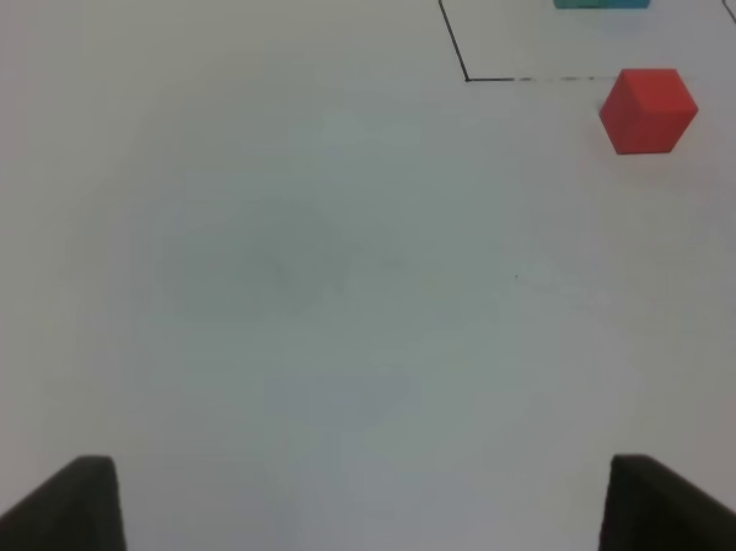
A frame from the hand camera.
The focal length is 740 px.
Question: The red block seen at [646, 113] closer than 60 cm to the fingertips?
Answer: Yes

